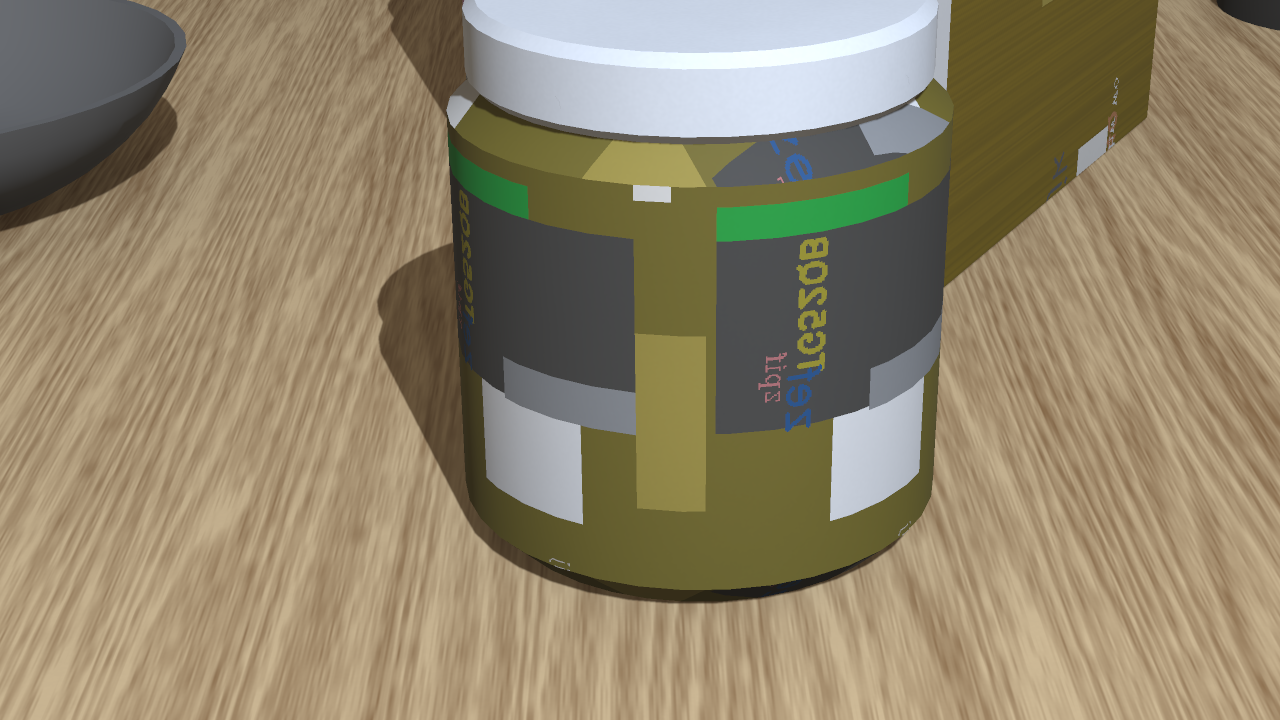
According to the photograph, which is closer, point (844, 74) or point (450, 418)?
point (844, 74)

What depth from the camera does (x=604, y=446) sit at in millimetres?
343

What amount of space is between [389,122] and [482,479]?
0.256 metres

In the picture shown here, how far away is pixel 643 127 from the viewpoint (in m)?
0.321

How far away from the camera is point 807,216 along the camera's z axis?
326 millimetres

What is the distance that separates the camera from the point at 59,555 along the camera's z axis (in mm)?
376

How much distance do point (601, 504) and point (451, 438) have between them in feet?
0.251

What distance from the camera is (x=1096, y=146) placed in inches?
22.15

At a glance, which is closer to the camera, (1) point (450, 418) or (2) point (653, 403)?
(2) point (653, 403)

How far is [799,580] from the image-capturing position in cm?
35.4

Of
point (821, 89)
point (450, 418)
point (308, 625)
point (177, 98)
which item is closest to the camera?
point (821, 89)

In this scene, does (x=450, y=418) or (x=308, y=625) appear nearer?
(x=308, y=625)

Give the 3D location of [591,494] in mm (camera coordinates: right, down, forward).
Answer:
(-8, 23, 348)

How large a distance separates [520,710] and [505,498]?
1.83 inches

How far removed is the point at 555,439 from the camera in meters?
0.347

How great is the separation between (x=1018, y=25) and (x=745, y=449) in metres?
0.192

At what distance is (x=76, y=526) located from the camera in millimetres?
386

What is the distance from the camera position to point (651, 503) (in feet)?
1.132

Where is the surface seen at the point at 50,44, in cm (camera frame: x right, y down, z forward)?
(-17.2, -9.2, 59.9)

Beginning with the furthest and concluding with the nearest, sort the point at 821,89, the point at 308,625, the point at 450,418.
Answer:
1. the point at 450,418
2. the point at 308,625
3. the point at 821,89

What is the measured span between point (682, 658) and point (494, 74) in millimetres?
102

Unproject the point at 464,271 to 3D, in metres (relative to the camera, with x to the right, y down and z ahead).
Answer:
(-0.031, -0.015, 0.357)

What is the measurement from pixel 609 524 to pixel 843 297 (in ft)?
0.184
